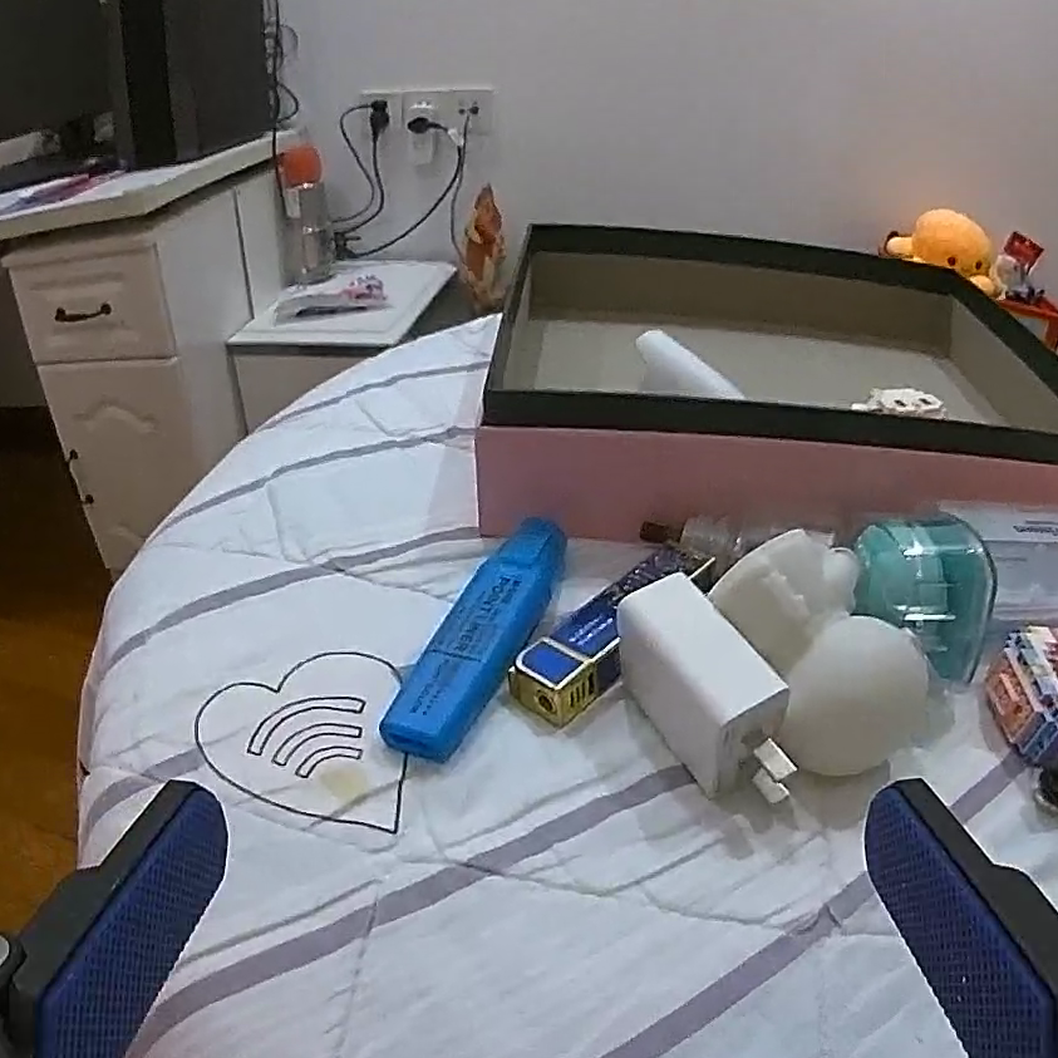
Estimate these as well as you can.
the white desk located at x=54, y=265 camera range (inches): 36.3
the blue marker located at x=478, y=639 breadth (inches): 1.0
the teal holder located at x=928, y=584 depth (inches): 8.4
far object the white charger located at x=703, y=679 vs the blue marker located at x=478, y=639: blue marker
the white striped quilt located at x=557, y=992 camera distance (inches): 6.0
